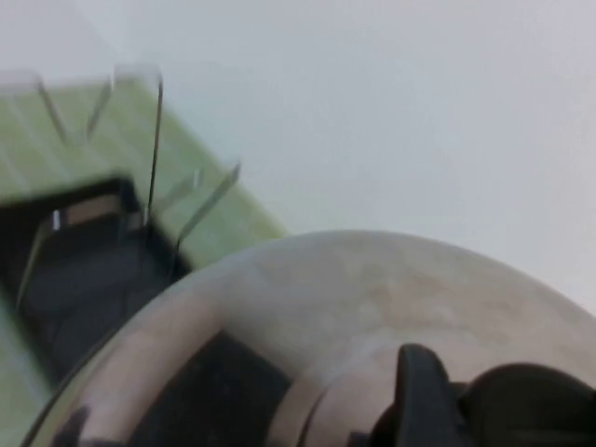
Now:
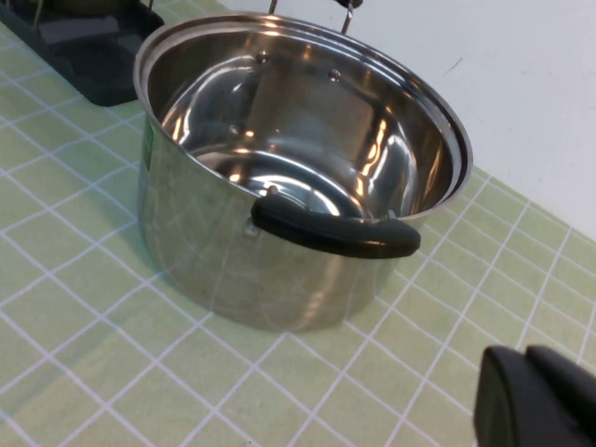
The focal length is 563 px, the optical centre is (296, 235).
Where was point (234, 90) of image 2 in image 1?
out of view
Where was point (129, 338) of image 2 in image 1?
out of view
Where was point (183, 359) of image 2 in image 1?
out of view
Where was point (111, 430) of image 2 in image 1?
out of view
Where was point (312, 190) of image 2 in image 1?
out of view
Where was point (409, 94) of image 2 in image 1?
out of view
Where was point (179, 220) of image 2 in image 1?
out of view
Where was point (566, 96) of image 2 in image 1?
out of view
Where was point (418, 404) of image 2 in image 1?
out of view
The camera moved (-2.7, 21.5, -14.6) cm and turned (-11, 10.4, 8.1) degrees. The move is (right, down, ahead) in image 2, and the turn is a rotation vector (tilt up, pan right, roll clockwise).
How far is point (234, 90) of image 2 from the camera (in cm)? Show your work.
Match in image 1: out of view, so can't triangulate
Depth by eye ≈ 47.3 cm
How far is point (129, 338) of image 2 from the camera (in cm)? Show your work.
Match in image 1: out of view, so can't triangulate
Depth by eye ≈ 36.4 cm
